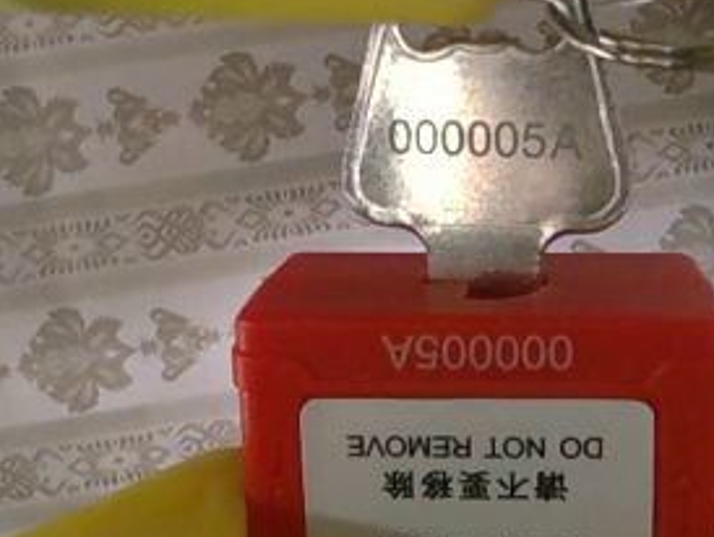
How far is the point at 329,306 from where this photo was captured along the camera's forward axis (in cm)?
8.1

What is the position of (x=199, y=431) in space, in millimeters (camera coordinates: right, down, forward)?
(-100, 103, 689)

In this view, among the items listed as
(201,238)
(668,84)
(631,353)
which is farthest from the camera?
(201,238)

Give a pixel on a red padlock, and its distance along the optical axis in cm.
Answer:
(480,507), 7.9 cm

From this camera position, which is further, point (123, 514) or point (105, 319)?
point (105, 319)

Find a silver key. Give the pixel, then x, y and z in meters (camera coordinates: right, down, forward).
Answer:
(491, 157), at (0.011, -0.009, 0.085)

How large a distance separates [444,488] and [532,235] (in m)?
0.02

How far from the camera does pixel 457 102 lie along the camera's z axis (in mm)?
85

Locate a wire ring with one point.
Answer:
(697,6)

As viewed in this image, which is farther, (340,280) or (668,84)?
(668,84)

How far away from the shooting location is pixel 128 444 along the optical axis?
69.3cm

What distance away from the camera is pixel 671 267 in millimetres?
87

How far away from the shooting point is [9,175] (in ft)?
2.15

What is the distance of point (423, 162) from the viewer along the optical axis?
0.09 meters

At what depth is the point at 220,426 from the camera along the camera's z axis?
687 millimetres

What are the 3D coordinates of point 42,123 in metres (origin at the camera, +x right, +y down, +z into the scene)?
(-0.194, -0.091, 0.646)

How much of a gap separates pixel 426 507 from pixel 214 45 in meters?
0.58

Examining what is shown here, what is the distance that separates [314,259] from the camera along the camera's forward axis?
95mm

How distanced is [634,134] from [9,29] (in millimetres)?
394
